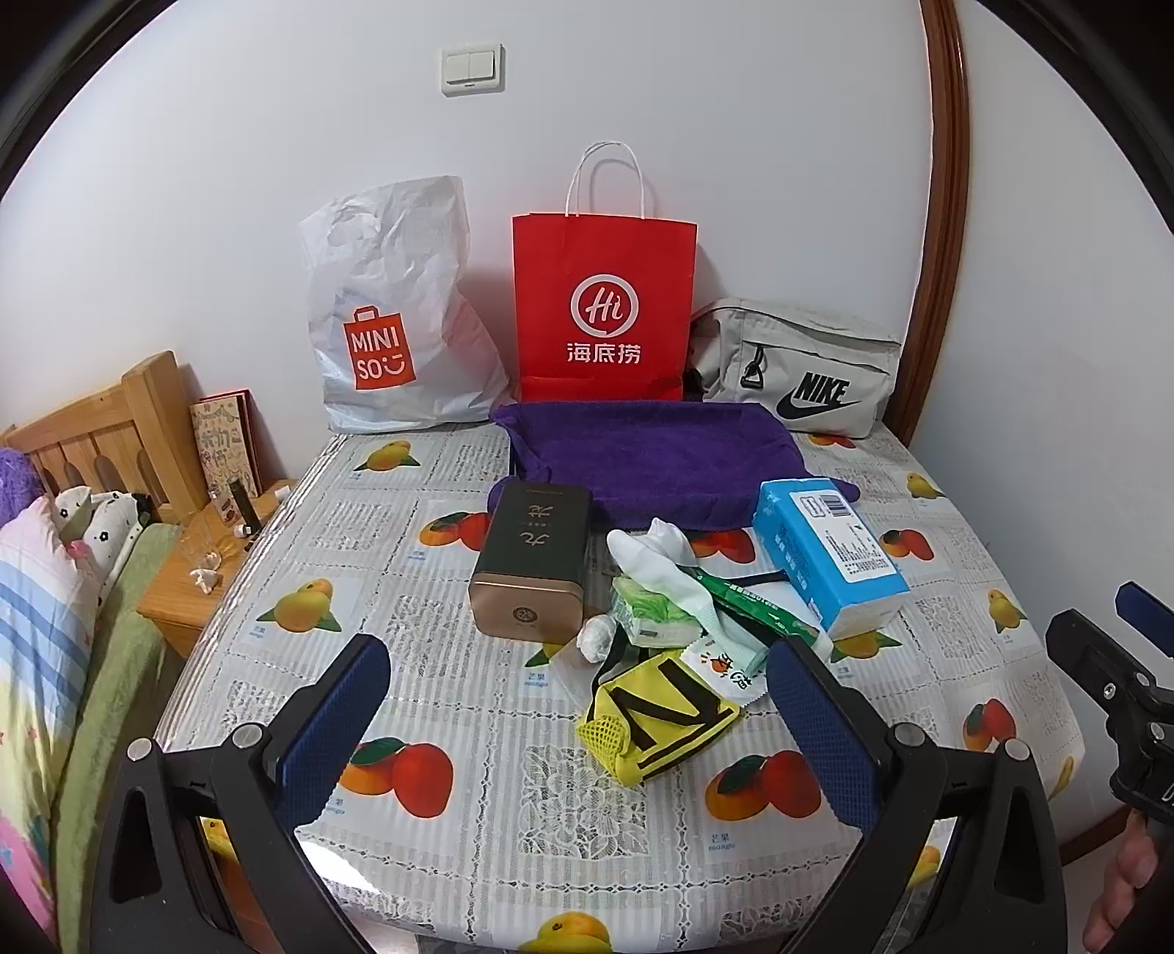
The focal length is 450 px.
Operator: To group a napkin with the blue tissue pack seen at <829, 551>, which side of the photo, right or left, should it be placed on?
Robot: right
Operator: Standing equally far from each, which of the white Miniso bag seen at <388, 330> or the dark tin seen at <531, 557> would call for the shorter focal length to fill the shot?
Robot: the white Miniso bag
